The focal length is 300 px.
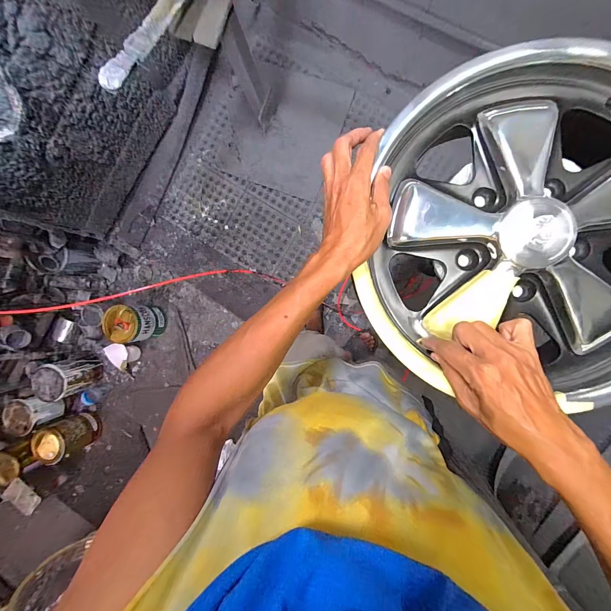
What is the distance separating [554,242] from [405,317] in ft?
0.582

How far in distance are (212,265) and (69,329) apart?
0.761 metres

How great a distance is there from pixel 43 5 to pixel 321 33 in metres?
0.914

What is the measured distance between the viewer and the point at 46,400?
126.4 cm

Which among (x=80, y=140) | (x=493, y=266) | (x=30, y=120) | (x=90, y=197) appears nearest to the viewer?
(x=493, y=266)

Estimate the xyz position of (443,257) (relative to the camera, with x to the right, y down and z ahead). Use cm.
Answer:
(17.6, -6.0, 37.5)

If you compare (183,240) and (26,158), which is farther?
(183,240)

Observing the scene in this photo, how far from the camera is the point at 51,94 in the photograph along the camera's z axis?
84.0 cm

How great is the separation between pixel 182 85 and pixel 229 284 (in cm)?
84.2

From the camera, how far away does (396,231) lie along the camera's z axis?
0.377 m

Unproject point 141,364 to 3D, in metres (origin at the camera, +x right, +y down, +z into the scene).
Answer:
(-0.788, 0.283, 1.418)

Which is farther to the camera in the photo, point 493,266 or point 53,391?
point 53,391

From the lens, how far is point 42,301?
133.7 centimetres

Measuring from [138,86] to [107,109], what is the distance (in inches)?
6.00

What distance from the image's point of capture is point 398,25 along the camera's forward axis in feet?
3.268

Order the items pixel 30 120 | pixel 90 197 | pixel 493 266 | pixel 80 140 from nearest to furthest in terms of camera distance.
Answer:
pixel 493 266
pixel 30 120
pixel 80 140
pixel 90 197

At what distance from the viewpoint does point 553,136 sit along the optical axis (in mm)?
338

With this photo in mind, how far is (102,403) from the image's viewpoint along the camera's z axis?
1.436m

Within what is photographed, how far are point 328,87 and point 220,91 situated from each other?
1.523ft

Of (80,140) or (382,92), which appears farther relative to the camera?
(382,92)

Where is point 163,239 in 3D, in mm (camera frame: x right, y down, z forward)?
(-656, -304, 1363)

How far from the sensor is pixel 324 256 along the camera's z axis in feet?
1.095

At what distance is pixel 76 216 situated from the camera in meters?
1.171
